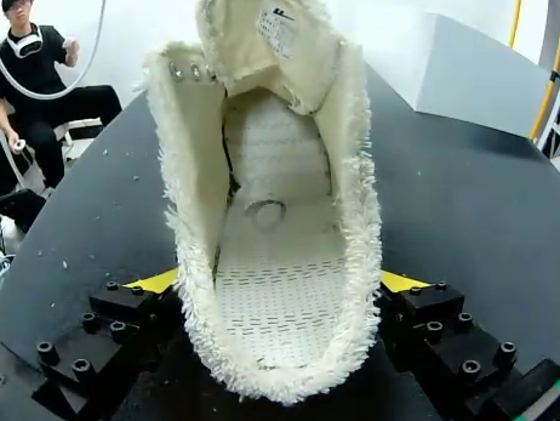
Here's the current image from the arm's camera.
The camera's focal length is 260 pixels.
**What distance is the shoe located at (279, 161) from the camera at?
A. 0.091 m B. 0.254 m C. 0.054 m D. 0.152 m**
D. 0.152 m

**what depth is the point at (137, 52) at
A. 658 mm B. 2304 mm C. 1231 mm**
C. 1231 mm

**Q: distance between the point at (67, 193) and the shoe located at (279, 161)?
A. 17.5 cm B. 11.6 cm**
A. 17.5 cm

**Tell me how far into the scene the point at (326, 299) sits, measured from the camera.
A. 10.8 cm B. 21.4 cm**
A. 10.8 cm

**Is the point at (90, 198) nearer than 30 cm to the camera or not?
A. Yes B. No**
A. Yes

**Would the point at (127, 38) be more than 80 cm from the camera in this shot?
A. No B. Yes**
B. Yes

